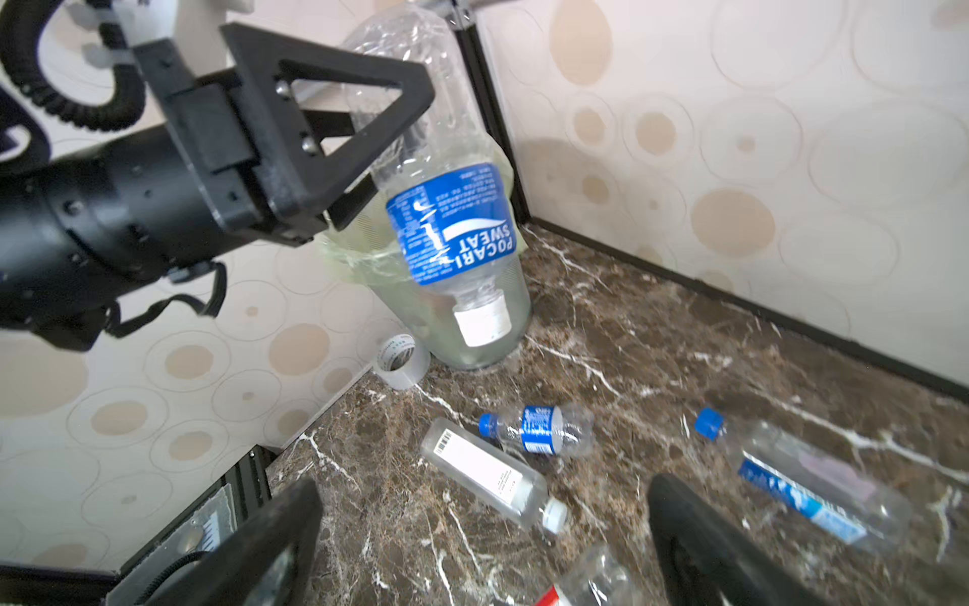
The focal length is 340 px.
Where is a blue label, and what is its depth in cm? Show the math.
Position in the image: (449, 215)
Edges: (400, 243), (508, 202)
Apparent span = sqrt((508 - 400)**2 + (243 - 202)**2) = 116 px
True span ~ 6.2 cm
Depth = focal length * true span / apparent span = 340 * 6.2 / 116 = 18.2 cm
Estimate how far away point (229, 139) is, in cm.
12.4
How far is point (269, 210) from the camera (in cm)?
13.7
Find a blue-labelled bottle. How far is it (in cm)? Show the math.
Position in the image: (546, 430)
Edges: (478, 428), (592, 430)
Apparent span = sqrt((592 - 478)**2 + (430 - 428)**2) = 114 px
True span ~ 15.6 cm
Depth = focal length * true span / apparent span = 340 * 15.6 / 114 = 46.5 cm
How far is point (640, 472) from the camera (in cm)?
41.5
